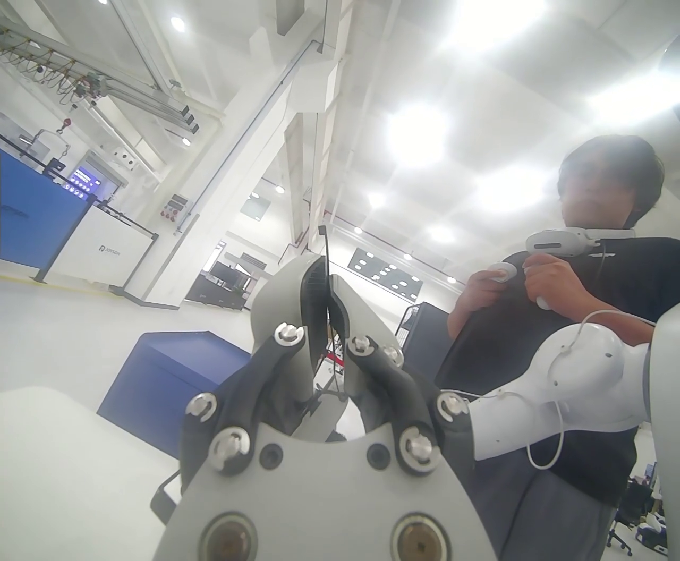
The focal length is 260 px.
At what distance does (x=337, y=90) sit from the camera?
6466 millimetres

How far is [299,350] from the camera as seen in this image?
0.10m

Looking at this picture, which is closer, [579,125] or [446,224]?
[579,125]

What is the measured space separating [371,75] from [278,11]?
8.046ft

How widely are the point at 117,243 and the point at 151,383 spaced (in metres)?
3.98

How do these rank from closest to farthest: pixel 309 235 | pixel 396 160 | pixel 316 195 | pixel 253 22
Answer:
1. pixel 253 22
2. pixel 396 160
3. pixel 316 195
4. pixel 309 235

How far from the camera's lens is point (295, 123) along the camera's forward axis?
6.47m

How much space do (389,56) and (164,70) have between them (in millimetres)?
4834

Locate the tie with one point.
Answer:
[326,250]

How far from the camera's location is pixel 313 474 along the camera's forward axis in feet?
0.19

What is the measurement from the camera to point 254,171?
537.8 centimetres

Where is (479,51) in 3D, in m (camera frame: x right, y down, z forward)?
(3.185, -4.863, 5.020)

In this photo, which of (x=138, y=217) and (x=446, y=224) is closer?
(x=138, y=217)

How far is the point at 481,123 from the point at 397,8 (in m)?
3.15

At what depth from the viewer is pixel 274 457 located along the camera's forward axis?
6.3 centimetres

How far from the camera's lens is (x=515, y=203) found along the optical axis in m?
6.91

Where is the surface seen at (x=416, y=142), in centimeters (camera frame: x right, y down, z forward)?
(233.4, -375.3, 680.8)

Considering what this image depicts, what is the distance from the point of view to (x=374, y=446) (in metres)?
0.06
